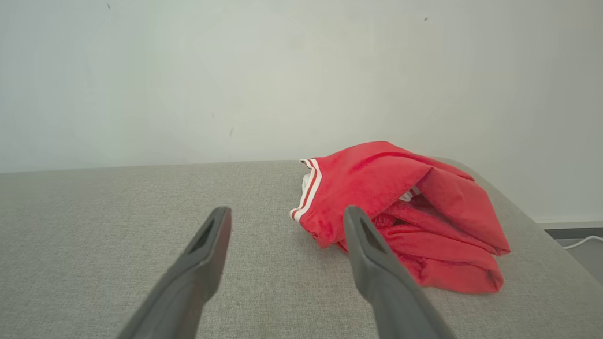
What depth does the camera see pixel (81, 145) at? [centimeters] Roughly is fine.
It's 60 centimeters away.
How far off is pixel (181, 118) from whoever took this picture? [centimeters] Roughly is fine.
It's about 58 centimeters away.
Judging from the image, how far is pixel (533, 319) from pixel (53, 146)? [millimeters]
Estimated: 842 millimeters.
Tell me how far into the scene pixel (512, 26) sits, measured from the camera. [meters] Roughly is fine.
Depth: 0.52 meters.
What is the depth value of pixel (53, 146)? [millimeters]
Looks like 598 millimeters.
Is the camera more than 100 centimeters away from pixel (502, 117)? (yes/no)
No.
